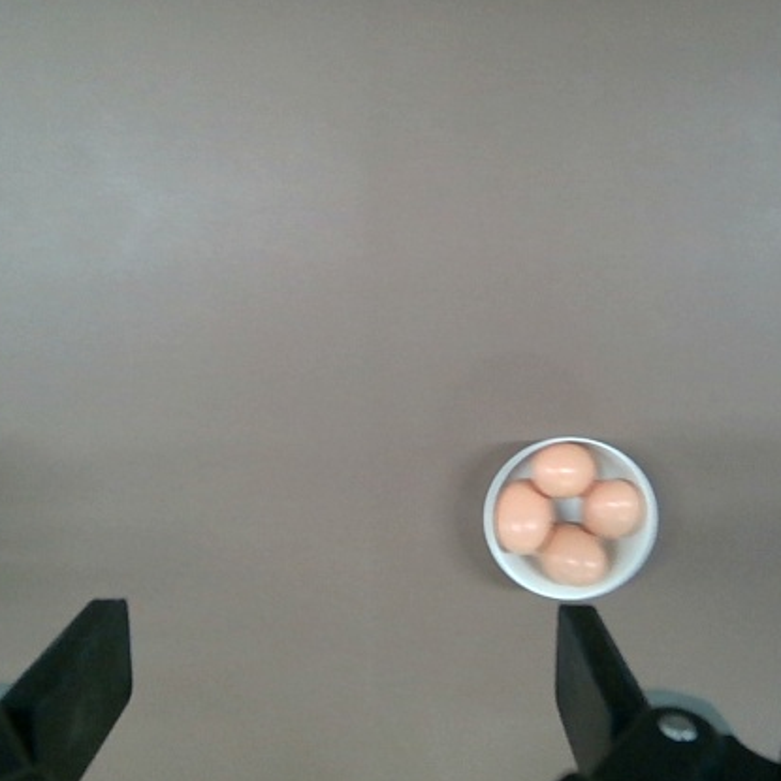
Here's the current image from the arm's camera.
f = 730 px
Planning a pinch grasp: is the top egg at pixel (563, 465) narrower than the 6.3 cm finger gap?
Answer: yep
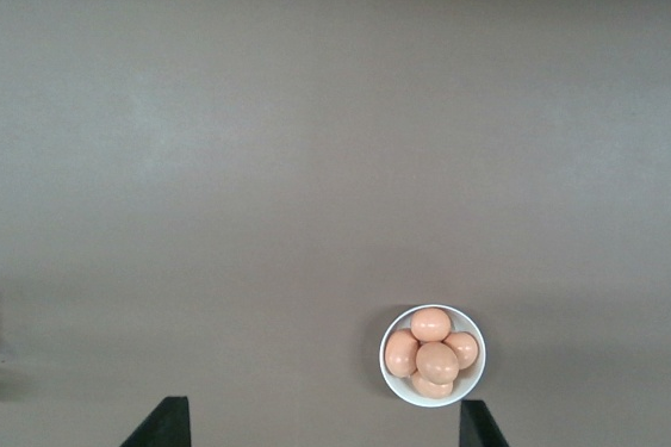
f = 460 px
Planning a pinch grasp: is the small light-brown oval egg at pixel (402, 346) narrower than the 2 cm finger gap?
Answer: nope
